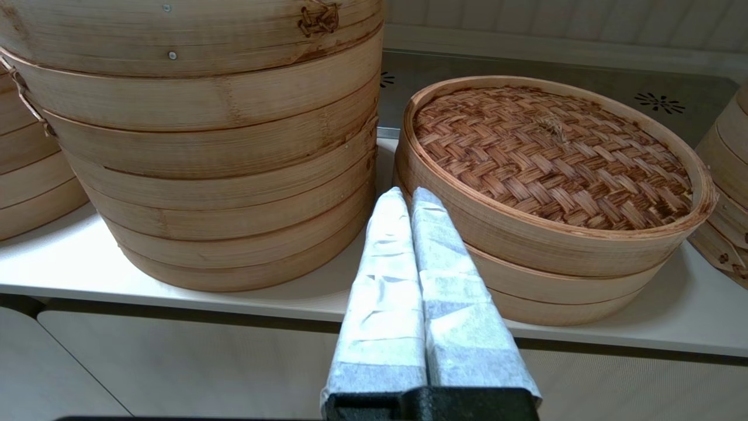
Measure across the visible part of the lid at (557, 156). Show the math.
Physical size ≈ 24.0 cm
Edges: (414, 123), (691, 188)
Size in the image = √((691 − 414)² + (188 − 123)²) = 285 px
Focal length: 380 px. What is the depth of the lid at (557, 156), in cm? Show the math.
Depth = focal length × physical size / size in the image = 380 × 24.0 / 285 = 32.0 cm
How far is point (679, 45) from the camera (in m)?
0.713
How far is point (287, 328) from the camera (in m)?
0.339
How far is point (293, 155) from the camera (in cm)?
25.8
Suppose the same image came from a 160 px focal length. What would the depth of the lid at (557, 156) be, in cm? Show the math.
Depth = focal length × physical size / size in the image = 160 × 24.0 / 285 = 13.5 cm
